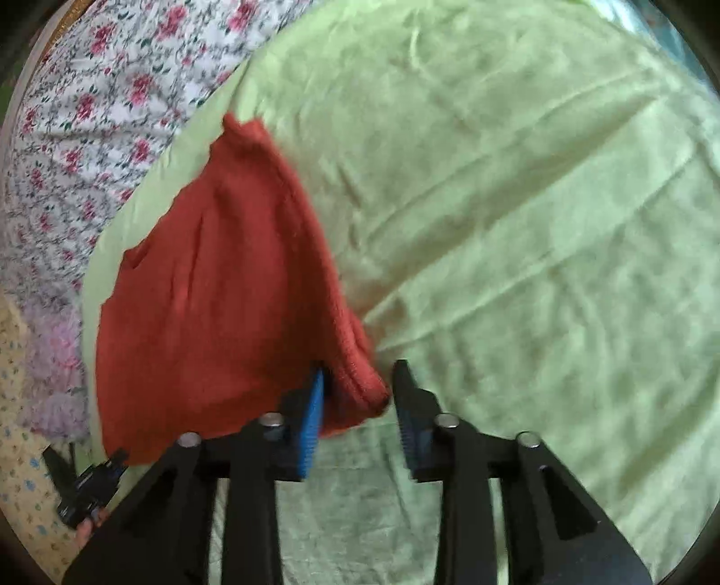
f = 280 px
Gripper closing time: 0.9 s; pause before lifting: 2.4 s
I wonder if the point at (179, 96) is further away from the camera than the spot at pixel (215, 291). yes
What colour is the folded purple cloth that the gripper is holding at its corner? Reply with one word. Red
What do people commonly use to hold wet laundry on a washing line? Clothes pegs
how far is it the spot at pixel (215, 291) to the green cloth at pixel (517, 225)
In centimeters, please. about 17.9 centimetres
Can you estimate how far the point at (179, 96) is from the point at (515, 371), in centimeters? about 45.9 centimetres
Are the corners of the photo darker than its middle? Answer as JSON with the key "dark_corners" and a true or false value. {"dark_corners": true}
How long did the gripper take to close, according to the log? 0.9 s
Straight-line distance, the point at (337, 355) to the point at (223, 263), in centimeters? about 11.2 centimetres
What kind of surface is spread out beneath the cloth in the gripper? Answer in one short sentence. It is a wrinkled, light green sheet.
